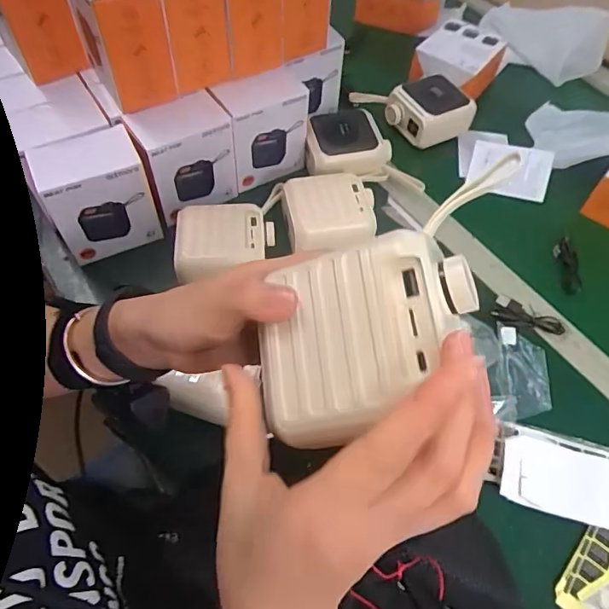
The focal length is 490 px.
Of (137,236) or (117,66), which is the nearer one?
(117,66)

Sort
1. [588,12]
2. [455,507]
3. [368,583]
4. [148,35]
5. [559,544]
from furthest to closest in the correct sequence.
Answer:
1. [588,12]
2. [148,35]
3. [559,544]
4. [368,583]
5. [455,507]

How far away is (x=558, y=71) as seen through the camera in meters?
0.779

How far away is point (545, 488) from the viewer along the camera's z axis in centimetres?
41.5

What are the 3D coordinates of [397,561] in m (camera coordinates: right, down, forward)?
(0.065, 0.180, 0.341)

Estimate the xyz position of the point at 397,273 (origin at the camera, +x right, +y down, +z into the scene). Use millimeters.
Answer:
(41, -14, 211)

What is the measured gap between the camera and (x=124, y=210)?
19.81 inches

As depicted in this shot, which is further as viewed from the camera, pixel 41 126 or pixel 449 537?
pixel 41 126

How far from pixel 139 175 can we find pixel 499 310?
0.396m

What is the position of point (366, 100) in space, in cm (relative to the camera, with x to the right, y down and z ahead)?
(8.9, -29.3, 69.8)

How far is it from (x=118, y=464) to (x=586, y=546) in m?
0.502

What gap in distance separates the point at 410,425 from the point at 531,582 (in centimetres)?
33.4

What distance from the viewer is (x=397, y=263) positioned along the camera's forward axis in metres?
0.211

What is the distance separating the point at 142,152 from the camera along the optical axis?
18.83 inches

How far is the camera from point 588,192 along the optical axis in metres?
0.618

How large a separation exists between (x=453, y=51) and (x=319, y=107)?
0.742 feet

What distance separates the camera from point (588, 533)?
40.7 cm

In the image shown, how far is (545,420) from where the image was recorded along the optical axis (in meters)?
0.458

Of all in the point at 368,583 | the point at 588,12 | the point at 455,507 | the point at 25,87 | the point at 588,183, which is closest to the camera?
the point at 455,507

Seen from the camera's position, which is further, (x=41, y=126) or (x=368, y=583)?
(x=41, y=126)

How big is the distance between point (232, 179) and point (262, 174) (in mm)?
44

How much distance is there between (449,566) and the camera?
1.135 ft

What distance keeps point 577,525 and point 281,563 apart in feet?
1.122
